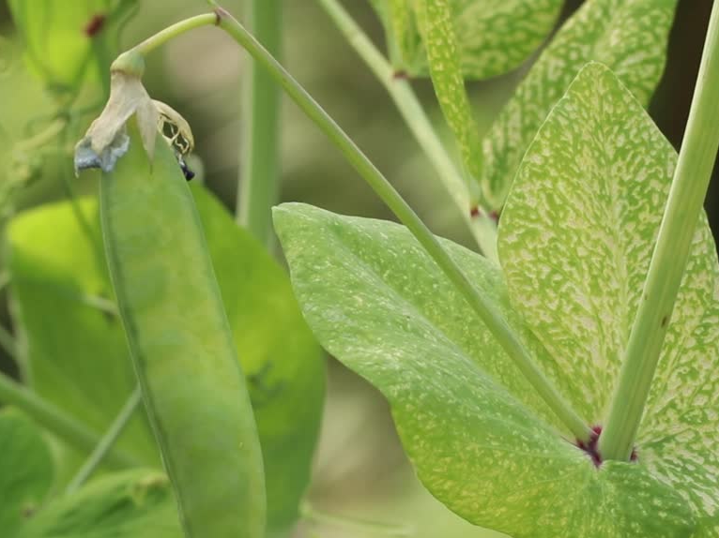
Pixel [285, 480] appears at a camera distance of 42.4 cm.
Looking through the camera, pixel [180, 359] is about 27.7 cm away.
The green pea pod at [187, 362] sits 27.7 cm from the camera.
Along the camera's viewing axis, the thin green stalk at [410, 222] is 28.4 cm out.
